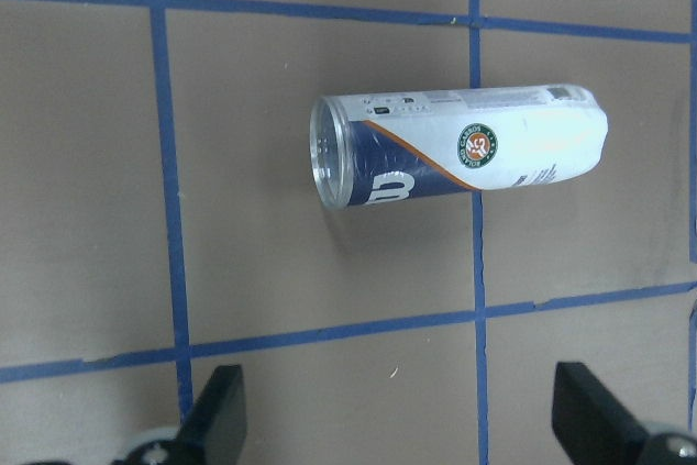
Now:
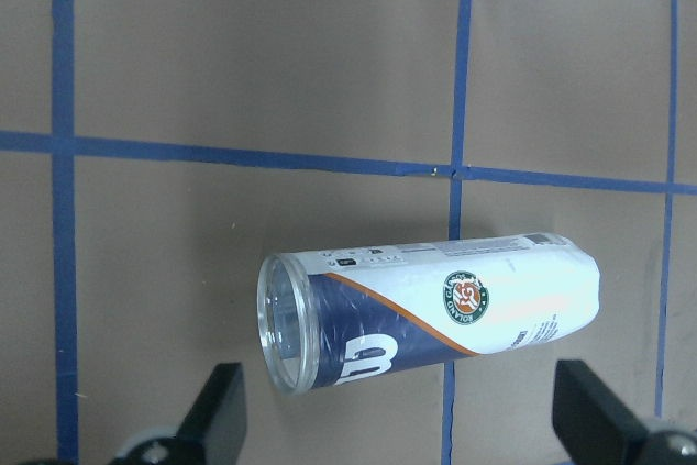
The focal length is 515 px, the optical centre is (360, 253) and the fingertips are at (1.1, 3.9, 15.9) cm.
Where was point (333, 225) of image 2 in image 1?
[370, 71]
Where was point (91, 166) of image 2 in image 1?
[178, 18]
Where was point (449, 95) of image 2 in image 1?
out of view
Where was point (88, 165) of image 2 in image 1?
[176, 17]
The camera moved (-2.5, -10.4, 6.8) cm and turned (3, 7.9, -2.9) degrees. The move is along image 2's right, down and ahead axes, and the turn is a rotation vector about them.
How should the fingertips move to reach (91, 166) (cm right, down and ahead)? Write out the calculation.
Same point in image 1: (178, 18)
Lens distortion: small
With the camera's turn undone = (178, 18) rotated by (-3, -7.9, 2.9) degrees = (111, 26)
Disparity in y = 26 − 166 = -140 px
Pixels from centre = 26 − 253 = -227 px
Depth = (focal length × move down − pixels from centre × move ahead) ÷ disparity = (515 × (-10.4) − (-227) × 6.8) ÷ (-140) = (-5356 − (-1543.6)) ÷ (-140) = -3812.4 ÷ (-140) = 27.2 cm
Right of the camera = (x − centre x) × depth ÷ focal length = (91 − 360) × 27.2 ÷ 515 = -14.2 cm
Down from the camera = (y − centre y) × depth ÷ focal length = (166 − 253) × 27.2 ÷ 515 = -4.6 cm
Offset = (right, down, depth) − fingertips = (-14.2, -4.6, 27.2) − (1.1, 3.9, 15.9) = (-15.3, -8.5, 11.3) cm
Between the fingers? no
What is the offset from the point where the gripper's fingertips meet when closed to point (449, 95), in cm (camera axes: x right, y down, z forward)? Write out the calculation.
Same point in image 1: out of view, so can't triangulate
Depth by eye ≈ 36.4 cm
Right of the camera = (x − centre x) × depth ÷ focal length = (449 − 360) × 36.4 ÷ 515 = 6.3 cm
Down from the camera = (y − centre y) × depth ÷ focal length = (95 − 253) × 36.4 ÷ 515 = -11.2 cm
Offset = (right, down, depth) − fingertips = (6.3, -11.2, 36.4) − (1.1, 3.9, 15.9) = (5.2, -15.1, 20.5) cm
Between the fingers? no
